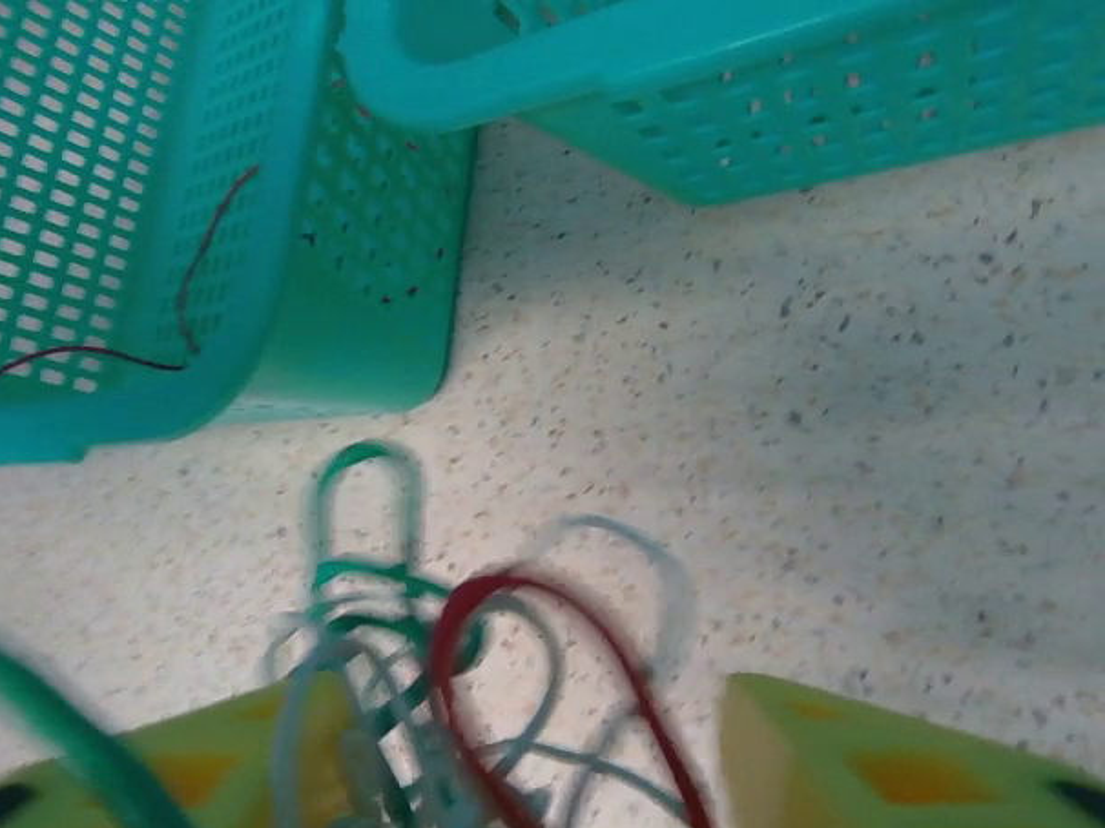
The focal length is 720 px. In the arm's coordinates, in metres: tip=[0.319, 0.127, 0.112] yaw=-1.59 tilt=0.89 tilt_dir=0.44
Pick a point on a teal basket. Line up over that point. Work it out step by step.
Teal basket: at (103, 123)
Going straight down, the gripper lands at: (732, 694)
Error right in the picture: about -0.269 m
Error up in the picture: about 0.264 m
Picture right, in the arm's axes = (cos(yaw), sin(yaw)) = (cos(-1.59), sin(-1.59)) = (-0.019, -1.000)
Picture up, in the arm's axes = (-sin(yaw), cos(yaw)) = (1.000, -0.019)
Move = error right * picture right + error up * picture up = -0.269 * (-0.019, -1.000) + 0.264 * (1.000, -0.019) = (0.269, 0.264) m
New position = tip + move = (0.319, 0.127) + (0.269, 0.264) = (0.588, 0.391) m
Distance to move = sqrt(0.269^2 + 0.264^2) = 0.377 m
Lined up before the move (within 0.02 m)? 0.377 >= 0.02, so no
